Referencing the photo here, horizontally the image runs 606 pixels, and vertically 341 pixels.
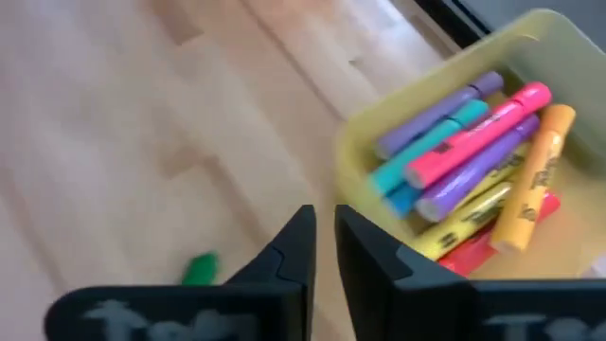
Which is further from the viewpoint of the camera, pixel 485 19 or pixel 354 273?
pixel 485 19

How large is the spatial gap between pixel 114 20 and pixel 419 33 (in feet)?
0.83

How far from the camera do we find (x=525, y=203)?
184 millimetres

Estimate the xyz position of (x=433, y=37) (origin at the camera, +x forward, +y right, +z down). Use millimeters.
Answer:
(266, 114, -113)

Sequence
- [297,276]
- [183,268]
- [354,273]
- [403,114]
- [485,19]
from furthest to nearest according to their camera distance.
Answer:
1. [485,19]
2. [403,114]
3. [183,268]
4. [354,273]
5. [297,276]

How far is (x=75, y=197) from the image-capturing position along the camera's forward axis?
198 millimetres

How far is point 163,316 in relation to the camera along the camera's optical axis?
34mm

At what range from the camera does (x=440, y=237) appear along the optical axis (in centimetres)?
18.9

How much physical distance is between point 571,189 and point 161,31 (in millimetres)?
332

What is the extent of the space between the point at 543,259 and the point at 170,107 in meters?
0.27

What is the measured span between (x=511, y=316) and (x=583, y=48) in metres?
0.25

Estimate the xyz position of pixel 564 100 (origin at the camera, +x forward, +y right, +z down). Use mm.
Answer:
(222, 191, -49)

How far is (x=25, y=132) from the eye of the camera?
20.9 cm

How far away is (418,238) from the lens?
0.630 ft

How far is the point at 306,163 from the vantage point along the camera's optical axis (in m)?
0.22

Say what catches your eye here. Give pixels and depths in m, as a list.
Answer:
- pink marker (492,123): 0.200 m

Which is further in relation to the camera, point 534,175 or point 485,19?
point 485,19

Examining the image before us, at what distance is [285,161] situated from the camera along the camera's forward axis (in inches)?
8.57
